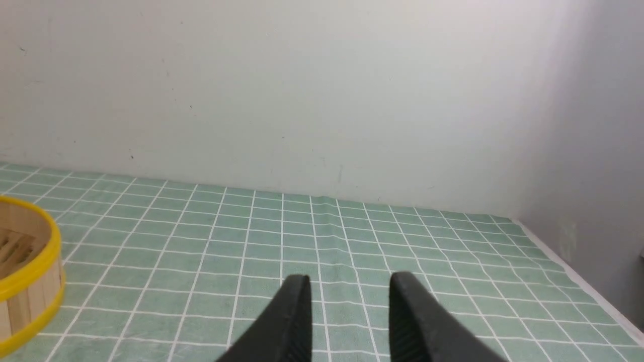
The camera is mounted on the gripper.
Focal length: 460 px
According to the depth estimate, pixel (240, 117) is 0.747m from the camera.
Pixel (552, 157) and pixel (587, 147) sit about 0.062m from each other.
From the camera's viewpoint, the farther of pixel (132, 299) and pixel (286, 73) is pixel (286, 73).
